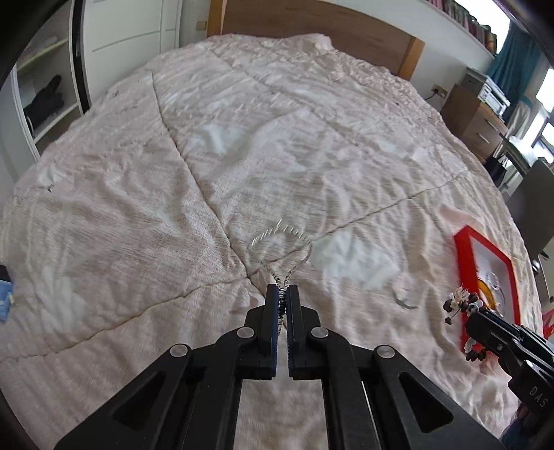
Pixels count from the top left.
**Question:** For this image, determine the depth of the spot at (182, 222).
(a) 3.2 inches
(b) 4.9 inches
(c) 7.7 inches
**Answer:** c

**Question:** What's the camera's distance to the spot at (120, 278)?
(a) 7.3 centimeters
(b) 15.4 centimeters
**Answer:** b

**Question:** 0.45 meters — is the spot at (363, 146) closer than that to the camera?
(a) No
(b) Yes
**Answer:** b

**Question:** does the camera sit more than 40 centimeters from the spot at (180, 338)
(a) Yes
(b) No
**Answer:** b

